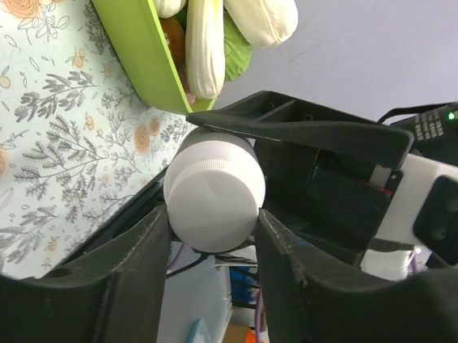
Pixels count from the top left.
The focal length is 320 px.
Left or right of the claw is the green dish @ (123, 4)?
Left.
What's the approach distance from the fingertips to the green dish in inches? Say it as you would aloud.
Nine inches.
